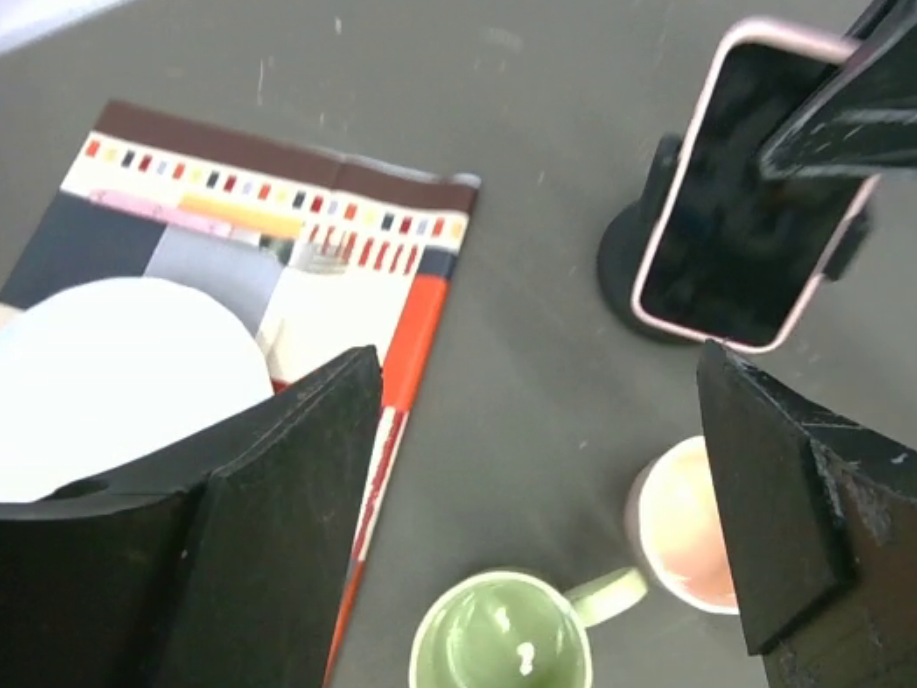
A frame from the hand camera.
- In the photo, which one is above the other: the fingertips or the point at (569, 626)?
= the fingertips
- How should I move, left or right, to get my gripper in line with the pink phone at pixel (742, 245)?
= right
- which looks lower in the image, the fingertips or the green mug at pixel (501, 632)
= the green mug at pixel (501, 632)
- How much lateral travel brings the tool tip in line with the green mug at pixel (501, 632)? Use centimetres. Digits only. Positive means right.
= -1.9
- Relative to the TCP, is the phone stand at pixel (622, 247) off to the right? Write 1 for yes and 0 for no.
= 1
